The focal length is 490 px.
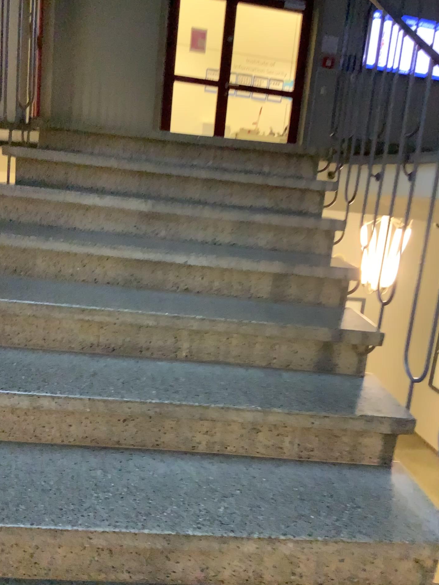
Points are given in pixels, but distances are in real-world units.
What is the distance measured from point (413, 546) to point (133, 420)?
76cm

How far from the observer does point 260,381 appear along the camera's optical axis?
1.52 metres

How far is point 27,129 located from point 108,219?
902 mm

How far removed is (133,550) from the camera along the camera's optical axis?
1110 millimetres

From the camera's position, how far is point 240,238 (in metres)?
2.14

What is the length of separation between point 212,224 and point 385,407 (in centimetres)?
111

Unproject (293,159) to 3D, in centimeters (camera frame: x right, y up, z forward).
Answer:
(38, 68, 253)

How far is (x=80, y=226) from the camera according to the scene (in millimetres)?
2129

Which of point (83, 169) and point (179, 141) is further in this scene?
point (179, 141)

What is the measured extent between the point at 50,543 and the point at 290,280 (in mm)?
1196

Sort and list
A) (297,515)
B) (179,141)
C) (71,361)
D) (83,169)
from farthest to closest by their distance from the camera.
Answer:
(179,141)
(83,169)
(71,361)
(297,515)

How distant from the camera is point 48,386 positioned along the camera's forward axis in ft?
4.45

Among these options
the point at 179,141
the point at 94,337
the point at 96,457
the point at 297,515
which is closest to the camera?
the point at 297,515

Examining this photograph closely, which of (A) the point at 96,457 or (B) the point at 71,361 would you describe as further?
(B) the point at 71,361

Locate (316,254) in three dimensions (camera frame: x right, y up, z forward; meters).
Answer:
(0.42, 0.17, 2.15)

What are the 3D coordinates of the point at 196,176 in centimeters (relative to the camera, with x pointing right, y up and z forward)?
(-12, 59, 248)

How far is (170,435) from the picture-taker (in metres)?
1.39

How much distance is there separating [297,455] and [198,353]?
46 centimetres

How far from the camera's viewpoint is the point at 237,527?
1111mm

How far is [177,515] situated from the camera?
113cm

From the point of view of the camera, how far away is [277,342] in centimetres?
164

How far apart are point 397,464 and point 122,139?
82.1 inches

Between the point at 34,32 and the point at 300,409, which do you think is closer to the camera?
the point at 300,409
